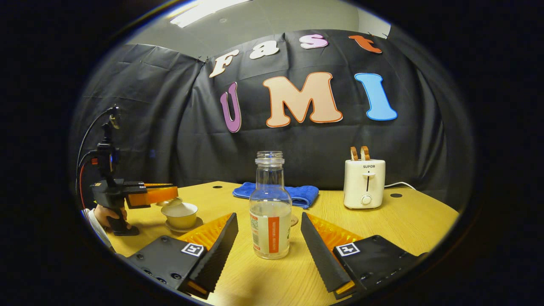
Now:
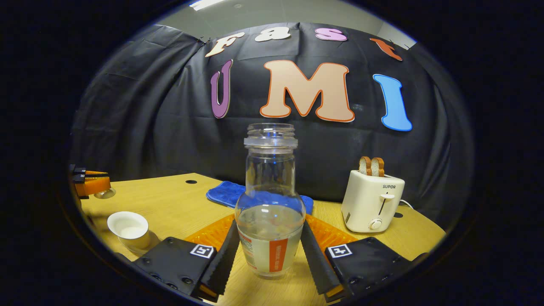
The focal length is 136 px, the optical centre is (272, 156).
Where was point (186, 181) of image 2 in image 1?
[213, 187]
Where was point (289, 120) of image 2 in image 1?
[290, 127]
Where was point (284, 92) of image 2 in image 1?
[283, 105]
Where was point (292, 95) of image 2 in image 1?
[289, 107]
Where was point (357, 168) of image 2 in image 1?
[350, 158]
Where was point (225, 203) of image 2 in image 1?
[247, 197]
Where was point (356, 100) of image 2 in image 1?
[342, 101]
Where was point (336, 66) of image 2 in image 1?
[321, 74]
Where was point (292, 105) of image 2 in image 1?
[290, 115]
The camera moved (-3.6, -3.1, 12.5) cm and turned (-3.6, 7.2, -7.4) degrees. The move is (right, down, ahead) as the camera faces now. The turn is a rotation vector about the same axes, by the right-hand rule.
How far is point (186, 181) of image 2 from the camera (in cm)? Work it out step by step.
In image 1: (213, 187)
Lens distortion: too large to triangulate
Estimated depth ≈ 56.7 cm
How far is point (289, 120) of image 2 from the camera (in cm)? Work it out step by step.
In image 1: (290, 127)
Lens distortion: too large to triangulate
Estimated depth ≈ 50.4 cm
